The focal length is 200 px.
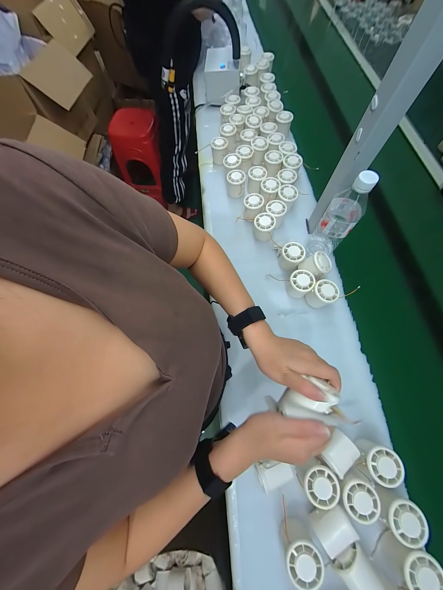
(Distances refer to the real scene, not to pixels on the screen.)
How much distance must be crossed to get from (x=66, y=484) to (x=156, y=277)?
0.493ft

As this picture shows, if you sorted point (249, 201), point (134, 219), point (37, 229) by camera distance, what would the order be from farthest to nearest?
1. point (249, 201)
2. point (134, 219)
3. point (37, 229)

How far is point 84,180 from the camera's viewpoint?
0.429ft

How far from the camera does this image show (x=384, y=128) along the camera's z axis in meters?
0.320

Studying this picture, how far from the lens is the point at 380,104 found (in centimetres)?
30.4

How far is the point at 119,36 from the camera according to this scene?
87.9cm

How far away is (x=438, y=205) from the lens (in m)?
0.613

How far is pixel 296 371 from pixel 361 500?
0.952ft

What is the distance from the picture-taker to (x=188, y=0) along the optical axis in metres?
0.619

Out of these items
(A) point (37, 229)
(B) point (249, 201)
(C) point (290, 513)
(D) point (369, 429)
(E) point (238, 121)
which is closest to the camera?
(A) point (37, 229)

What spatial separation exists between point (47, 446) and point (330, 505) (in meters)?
0.427

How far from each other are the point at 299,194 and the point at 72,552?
0.737 meters

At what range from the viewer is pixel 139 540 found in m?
0.216

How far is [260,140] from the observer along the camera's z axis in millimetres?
633

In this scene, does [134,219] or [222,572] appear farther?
[222,572]

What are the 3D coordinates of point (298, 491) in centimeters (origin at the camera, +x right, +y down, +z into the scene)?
(14.4, 36.7, 37.1)

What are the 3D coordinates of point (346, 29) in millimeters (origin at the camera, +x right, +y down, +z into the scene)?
(657, -1403, 1046)

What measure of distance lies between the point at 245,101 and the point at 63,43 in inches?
44.09

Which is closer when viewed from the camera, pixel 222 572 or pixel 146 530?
pixel 146 530

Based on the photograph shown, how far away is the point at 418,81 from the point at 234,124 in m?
0.537

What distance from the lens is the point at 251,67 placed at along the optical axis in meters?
0.790

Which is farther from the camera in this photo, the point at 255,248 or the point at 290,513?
the point at 255,248

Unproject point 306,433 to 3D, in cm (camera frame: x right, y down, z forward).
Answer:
(9.3, 15.1, 21.7)
